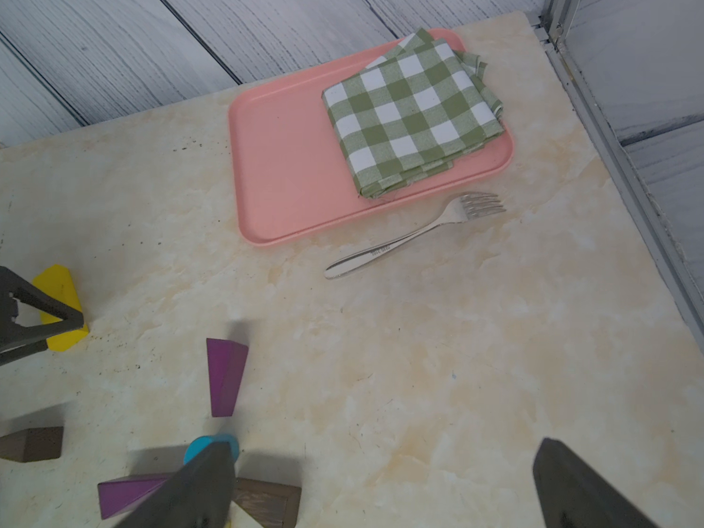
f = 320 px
Question: In this wrist-cam shot, is the fork right of the fingers? Return JSON.
Answer: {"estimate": true}

Question: Looking down the gripper's axis, how far ahead of the tips is the fork in cm? Return JSON.
Answer: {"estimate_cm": 25.0}

